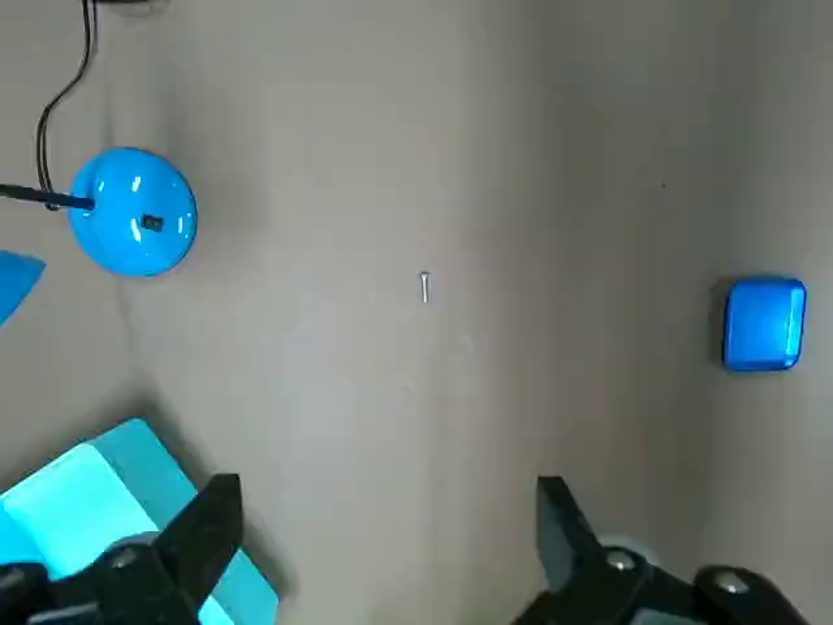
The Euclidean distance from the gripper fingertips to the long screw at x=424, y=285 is 43.6 cm.
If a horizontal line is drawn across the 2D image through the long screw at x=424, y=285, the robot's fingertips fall below it.
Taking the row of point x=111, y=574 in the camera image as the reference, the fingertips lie above it.
